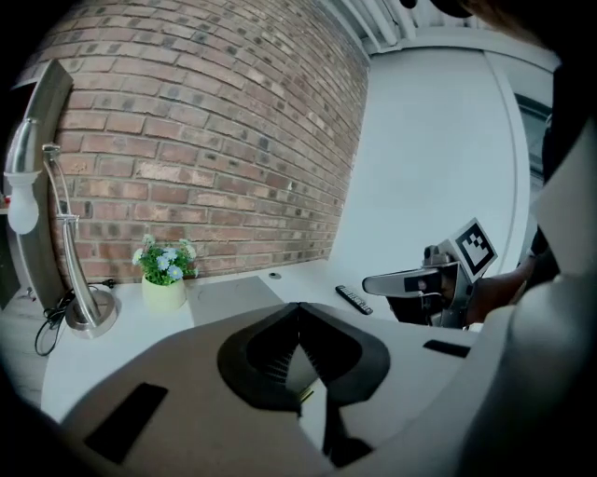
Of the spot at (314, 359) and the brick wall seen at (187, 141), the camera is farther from the brick wall seen at (187, 141).
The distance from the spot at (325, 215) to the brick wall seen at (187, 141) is 0.76 m.
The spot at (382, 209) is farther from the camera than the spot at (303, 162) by 0.20 m.
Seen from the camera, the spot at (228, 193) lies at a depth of 0.44 m.
